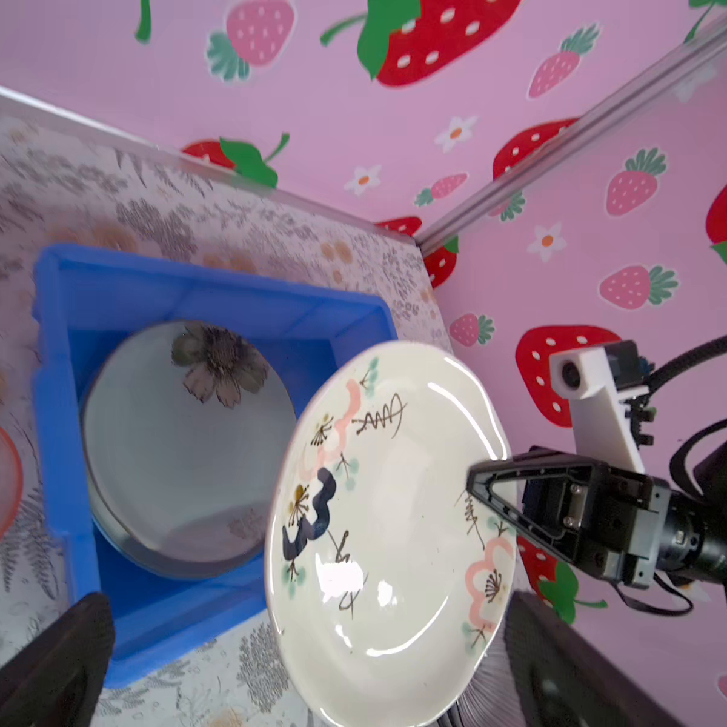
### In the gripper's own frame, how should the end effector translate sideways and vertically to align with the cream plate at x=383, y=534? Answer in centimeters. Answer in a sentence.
To line the gripper up with the cream plate at x=383, y=534 in its own frame, it should move 4.3 cm right and 9.2 cm down.

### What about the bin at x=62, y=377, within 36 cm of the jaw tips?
Yes

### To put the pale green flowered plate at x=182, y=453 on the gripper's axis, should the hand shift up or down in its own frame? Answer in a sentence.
In the end effector's frame, the vertical direction toward the pale green flowered plate at x=182, y=453 is down.

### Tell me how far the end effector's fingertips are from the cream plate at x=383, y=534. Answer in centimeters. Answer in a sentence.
The gap between the jaw tips and the cream plate at x=383, y=534 is about 15.1 cm.

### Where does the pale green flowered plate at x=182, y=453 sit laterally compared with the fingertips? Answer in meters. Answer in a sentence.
The sideways correction needed to align the end effector with the pale green flowered plate at x=182, y=453 is 0.107 m left.

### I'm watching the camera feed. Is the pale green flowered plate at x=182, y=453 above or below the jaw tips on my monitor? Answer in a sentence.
The pale green flowered plate at x=182, y=453 appears above the jaw tips in the photo.

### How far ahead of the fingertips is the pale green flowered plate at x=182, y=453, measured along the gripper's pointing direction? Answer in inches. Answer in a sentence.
The approach depth from the fingertips to the pale green flowered plate at x=182, y=453 is about 8.8 in.

